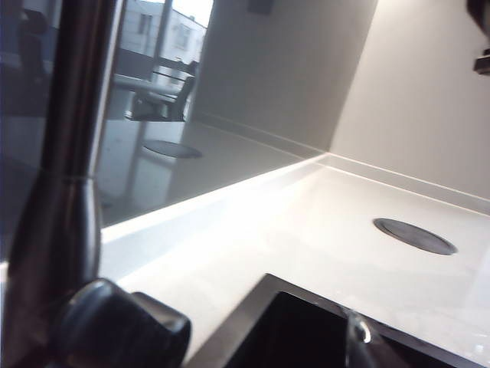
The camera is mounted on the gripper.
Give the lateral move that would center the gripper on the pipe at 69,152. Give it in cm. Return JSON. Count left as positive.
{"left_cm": 7.2}

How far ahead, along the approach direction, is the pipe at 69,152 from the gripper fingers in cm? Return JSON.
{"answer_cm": 7.7}

